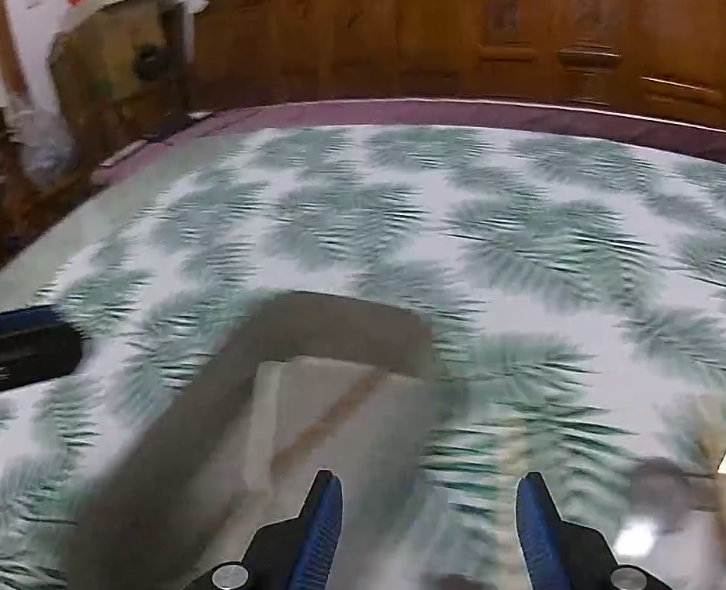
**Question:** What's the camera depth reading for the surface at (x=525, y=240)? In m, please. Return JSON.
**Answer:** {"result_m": 0.395}

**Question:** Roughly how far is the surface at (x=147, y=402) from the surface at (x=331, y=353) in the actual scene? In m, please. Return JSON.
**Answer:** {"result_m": 0.145}

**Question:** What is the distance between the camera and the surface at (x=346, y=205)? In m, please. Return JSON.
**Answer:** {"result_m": 0.513}

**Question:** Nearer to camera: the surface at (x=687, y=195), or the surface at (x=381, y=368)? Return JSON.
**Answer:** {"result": "surface at (x=381, y=368)"}

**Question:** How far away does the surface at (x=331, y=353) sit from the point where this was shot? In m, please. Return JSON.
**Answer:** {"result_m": 0.310}

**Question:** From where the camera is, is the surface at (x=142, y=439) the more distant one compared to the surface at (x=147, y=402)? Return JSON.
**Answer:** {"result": false}

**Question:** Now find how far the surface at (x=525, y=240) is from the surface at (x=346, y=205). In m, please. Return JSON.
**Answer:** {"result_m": 0.201}

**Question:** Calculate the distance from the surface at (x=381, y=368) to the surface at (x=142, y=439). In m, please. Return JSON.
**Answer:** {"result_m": 0.147}

